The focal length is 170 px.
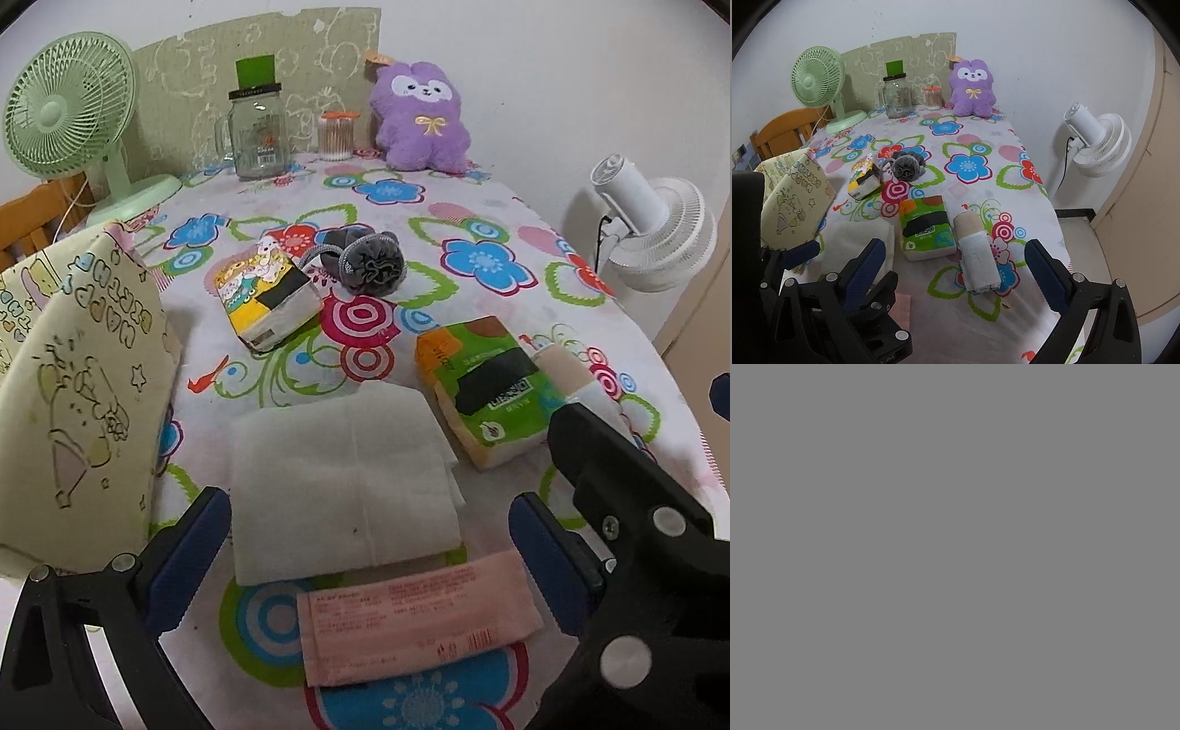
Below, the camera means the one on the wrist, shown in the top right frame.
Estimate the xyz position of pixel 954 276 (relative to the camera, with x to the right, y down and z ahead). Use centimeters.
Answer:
(-0.1, 8.7, 16.2)

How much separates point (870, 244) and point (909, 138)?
1.063 ft

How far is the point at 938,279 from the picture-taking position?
16.0 cm

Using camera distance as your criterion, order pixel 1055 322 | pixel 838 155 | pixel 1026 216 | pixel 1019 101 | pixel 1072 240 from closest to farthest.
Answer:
1. pixel 1055 322
2. pixel 1026 216
3. pixel 838 155
4. pixel 1019 101
5. pixel 1072 240

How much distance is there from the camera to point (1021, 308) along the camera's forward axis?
0.435ft

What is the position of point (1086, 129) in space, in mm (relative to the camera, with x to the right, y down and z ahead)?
(451, -214, 434)

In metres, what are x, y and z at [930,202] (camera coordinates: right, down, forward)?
(-0.028, 0.012, 0.202)

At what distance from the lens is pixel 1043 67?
0.452 meters

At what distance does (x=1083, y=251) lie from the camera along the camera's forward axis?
2.892 feet

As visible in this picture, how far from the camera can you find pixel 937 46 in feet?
1.415

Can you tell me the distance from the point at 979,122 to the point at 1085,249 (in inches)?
43.94

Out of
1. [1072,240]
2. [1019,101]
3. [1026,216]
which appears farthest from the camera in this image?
[1072,240]

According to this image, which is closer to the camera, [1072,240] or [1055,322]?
[1055,322]

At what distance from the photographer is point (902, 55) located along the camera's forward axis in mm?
451

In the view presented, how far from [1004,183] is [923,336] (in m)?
0.233

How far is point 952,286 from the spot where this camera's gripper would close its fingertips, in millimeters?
64

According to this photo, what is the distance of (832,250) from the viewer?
0.512 feet

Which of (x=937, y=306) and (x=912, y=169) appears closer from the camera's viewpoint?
(x=937, y=306)

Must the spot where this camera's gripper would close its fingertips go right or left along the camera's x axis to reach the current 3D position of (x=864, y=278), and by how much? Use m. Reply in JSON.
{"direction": "left", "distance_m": 0.052}

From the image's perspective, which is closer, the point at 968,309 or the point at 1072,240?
the point at 968,309

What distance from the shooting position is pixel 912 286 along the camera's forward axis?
0.153 metres

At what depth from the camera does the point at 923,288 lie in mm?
152

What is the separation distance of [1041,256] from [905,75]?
0.545 meters

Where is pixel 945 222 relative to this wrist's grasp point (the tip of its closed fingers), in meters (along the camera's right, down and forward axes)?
(-0.011, -0.003, 0.053)

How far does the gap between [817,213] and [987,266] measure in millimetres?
240

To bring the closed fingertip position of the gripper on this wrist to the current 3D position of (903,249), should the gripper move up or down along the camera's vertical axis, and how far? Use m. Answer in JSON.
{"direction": "down", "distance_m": 0.022}

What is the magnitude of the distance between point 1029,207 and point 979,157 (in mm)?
136
